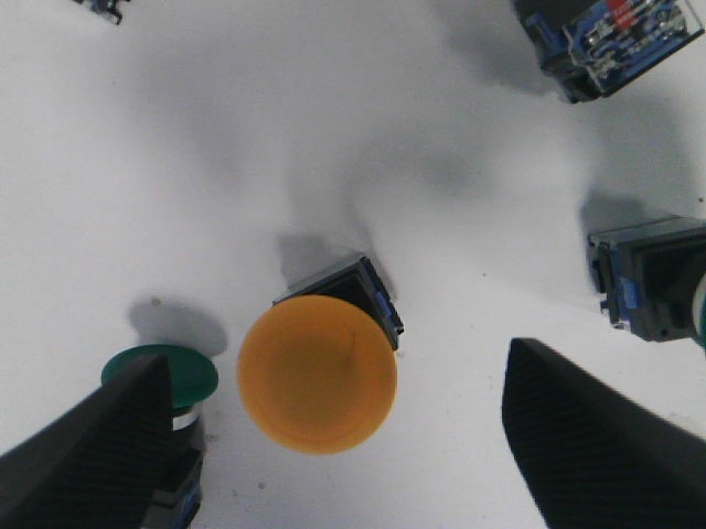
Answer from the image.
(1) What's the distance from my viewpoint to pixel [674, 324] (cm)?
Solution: I'd say 14.2 cm.
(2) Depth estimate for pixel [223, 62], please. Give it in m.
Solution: Somewhere near 0.203 m.
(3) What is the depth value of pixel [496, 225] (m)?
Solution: Around 0.199 m.
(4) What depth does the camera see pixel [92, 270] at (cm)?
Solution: Its depth is about 21.9 cm.
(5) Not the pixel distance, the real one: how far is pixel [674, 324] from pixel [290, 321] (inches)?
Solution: About 3.9 in apart.
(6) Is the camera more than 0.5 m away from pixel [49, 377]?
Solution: Nope.
